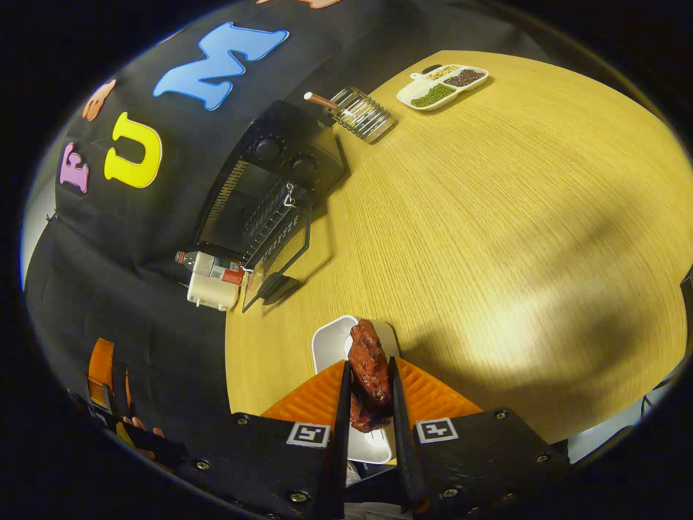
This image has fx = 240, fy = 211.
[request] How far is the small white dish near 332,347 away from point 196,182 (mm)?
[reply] About 793 millimeters.
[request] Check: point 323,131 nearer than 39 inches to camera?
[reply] Yes.
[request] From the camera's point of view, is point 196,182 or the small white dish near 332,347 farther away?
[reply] Point 196,182.
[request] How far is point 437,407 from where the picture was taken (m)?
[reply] About 0.075 meters.
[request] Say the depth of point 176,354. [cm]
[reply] About 93.4 centimeters.
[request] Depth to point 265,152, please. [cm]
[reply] About 28.7 centimeters.
